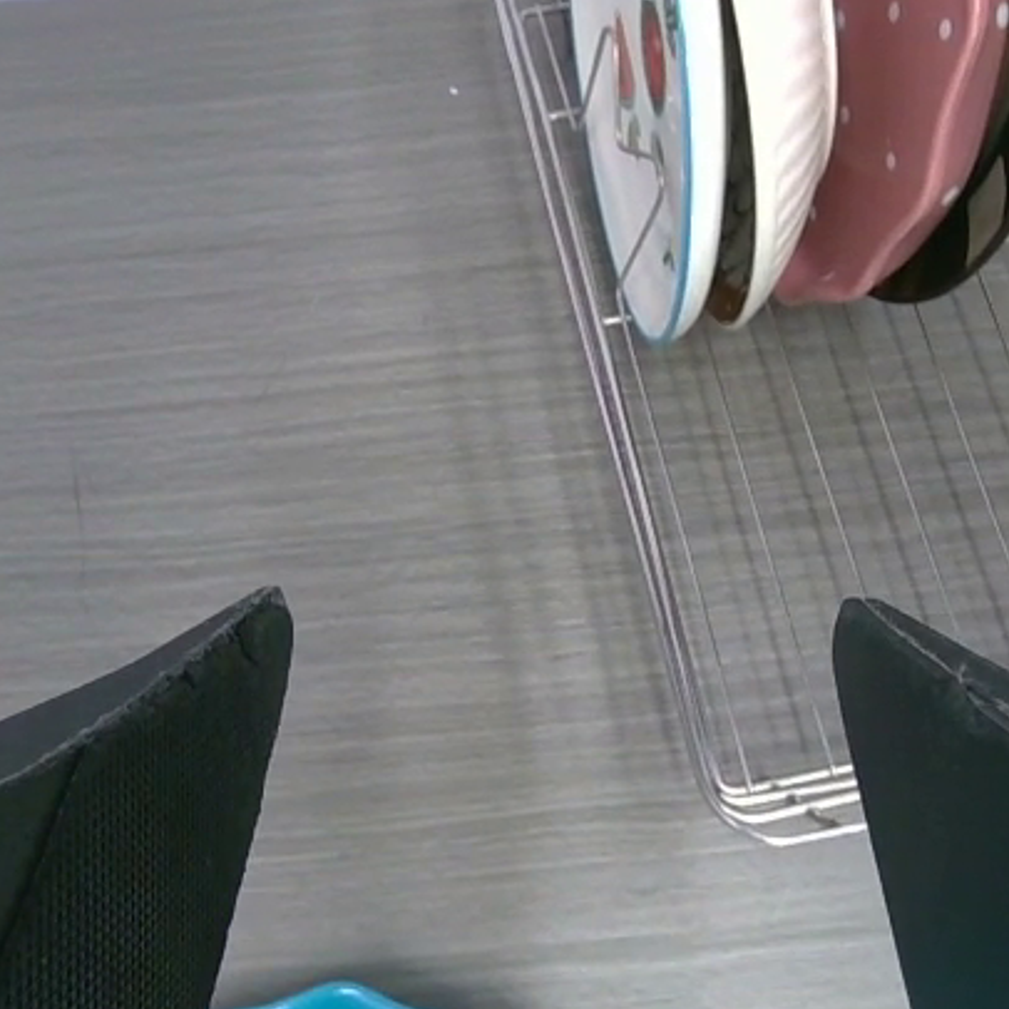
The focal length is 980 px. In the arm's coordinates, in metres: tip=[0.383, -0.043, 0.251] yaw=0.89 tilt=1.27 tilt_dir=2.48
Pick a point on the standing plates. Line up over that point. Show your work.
Standing plates: pixel (791, 73)
Going straight down, the gripper lands at: (605, 783)
Error right in the image ≈ 0.055 m
Error up in the image ≈ 0.166 m
Image right, in the arm's axes = (cos(yaw), sin(yaw)) = (cos(0.89), sin(0.89)) = (0.629, 0.777)
Image up, in the arm's axes = (-sin(yaw), cos(yaw)) = (-0.777, 0.629)
Move = error right * image right + error up * image up = 0.055 * (0.629, 0.777) + 0.166 * (-0.777, 0.629) = (-0.094, 0.147) m
Goal = tip + move = (0.383, -0.043) + (-0.094, 0.147) = (0.289, 0.104) m
Length of the move = sqrt((-0.094)^2 + 0.147^2) = 0.174 m
Lined up before the move (within 0.02 m)? 0.174 >= 0.02, so no
